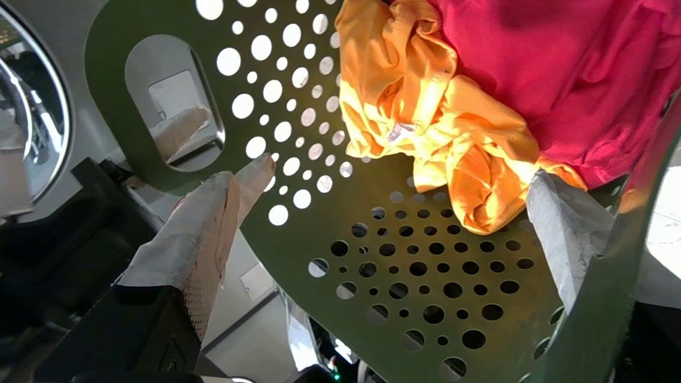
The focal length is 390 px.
* **line length the surface at (444, 18) to the surface at (437, 276) (metres):** 0.219
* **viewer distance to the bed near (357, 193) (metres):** bed not visible
* **the yellow garment near (422, 103) z distance from camera (metres):** 0.297
